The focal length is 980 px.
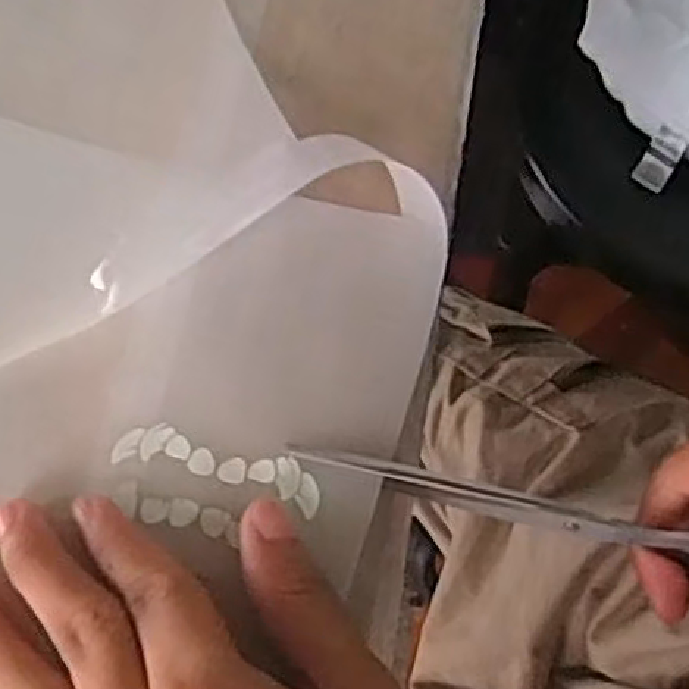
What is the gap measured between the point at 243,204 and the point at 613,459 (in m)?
0.30

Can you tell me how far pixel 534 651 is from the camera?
1.690 ft

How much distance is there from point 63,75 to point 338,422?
0.16 meters

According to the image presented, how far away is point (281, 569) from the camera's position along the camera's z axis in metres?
0.26

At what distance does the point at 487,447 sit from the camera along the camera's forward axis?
539 millimetres

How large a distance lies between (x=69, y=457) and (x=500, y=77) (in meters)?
0.59

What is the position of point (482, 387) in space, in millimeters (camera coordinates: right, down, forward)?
(82, 26, 569)

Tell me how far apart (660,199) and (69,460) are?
22.80 inches

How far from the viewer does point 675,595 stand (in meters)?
0.27

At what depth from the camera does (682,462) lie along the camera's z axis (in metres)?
0.27

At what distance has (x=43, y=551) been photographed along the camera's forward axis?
0.27 metres

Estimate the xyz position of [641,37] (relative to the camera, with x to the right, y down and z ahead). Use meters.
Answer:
(0.232, -0.238, 0.751)

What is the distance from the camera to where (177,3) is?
36.6 centimetres

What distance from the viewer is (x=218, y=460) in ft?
0.95

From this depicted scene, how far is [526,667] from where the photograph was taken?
52.0cm

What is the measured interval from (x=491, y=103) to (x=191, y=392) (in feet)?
1.85

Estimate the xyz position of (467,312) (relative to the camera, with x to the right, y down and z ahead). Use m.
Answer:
(0.080, -0.020, 0.616)
